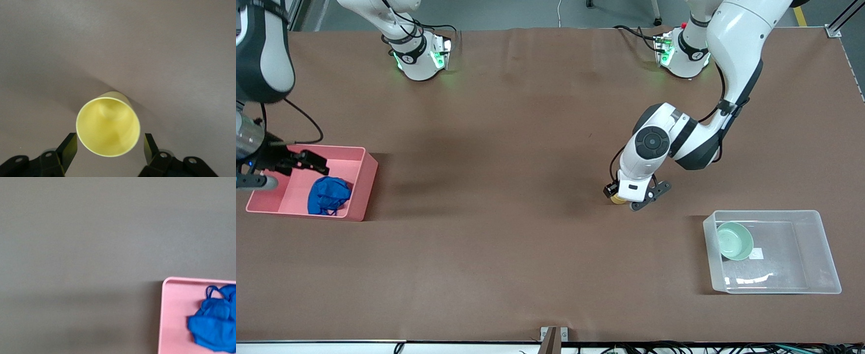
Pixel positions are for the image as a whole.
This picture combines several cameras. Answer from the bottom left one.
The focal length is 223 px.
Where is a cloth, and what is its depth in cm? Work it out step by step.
Location: (224, 320)
Edge pixels: (222, 287), (222, 351)
Size in pixels = 351 − 287 = 64 px
Physical size ≈ 13.4 cm
Distance = focal length × physical size ÷ size in pixels = 223 × 13.4 ÷ 64 = 46.7 cm
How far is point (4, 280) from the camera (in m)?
0.473
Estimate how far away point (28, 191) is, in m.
0.450
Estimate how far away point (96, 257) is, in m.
0.468
